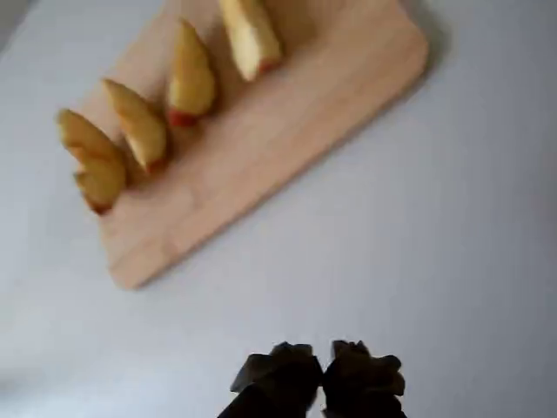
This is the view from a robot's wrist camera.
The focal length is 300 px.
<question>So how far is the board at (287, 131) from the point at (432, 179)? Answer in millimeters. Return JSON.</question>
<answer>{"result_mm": 81}</answer>
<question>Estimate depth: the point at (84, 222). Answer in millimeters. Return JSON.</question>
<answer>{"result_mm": 267}</answer>
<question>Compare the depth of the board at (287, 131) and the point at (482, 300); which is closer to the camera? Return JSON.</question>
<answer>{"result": "point at (482, 300)"}</answer>
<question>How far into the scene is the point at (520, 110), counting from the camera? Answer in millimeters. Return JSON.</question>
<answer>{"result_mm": 133}</answer>
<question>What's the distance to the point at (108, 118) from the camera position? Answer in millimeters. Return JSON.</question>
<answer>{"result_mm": 265}</answer>
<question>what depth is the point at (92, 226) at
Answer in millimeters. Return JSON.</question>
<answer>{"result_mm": 261}</answer>
